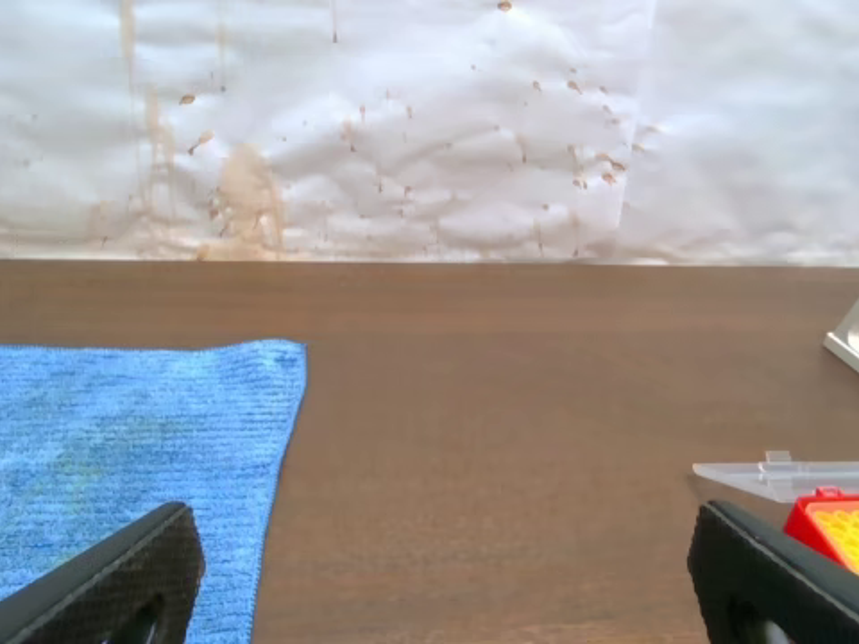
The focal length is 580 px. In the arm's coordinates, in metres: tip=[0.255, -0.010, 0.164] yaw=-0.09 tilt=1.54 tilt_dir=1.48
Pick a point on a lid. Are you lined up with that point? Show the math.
Lid: at (779, 480)
Spot straight below the gripper: below the picture
Offset right in the picture ~ 0.209 m
Offset up in the picture ~ 0.209 m
Picture right, in the arm's axes = (cos(yaw), sin(yaw)) = (cos(-0.09), sin(-0.09)) = (0.996, -0.090)
Picture up, in the arm's axes = (-sin(yaw), cos(yaw)) = (0.090, 0.996)
Move = offset right * picture right + offset up * picture up = 0.209 * (0.996, -0.090) + 0.209 * (0.090, 0.996) = (0.227, 0.189) m
Target = tip + move = (0.255, -0.010) + (0.227, 0.189) = (0.482, 0.179) m
Length of the move = sqrt(0.227**2 + 0.189**2) = 0.295 m
Lined up (within 0.02 m)? 0.295 >= 0.02, so no
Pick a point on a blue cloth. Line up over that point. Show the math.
Blue cloth: at (40, 440)
Spot straight below the gripper: below the picture
Offset right in the picture ~ -0.243 m
Offset up in the picture ~ 0.192 m
Picture right, in the arm's axes = (cos(yaw), sin(yaw)) = (cos(-0.09), sin(-0.09)) = (0.996, -0.090)
Picture up, in the arm's axes = (-sin(yaw), cos(yaw)) = (0.090, 0.996)
Move = offset right * picture right + offset up * picture up = -0.243 * (0.996, -0.090) + 0.192 * (0.090, 0.996) = (-0.225, 0.213) m
Target = tip + move = (0.255, -0.010) + (-0.225, 0.213) = (0.030, 0.203) m
Length of the move = sqrt((-0.225)**2 + 0.213**2) = 0.310 m
Already lined up (within 0.02 m)? 0.310 >= 0.02, so no
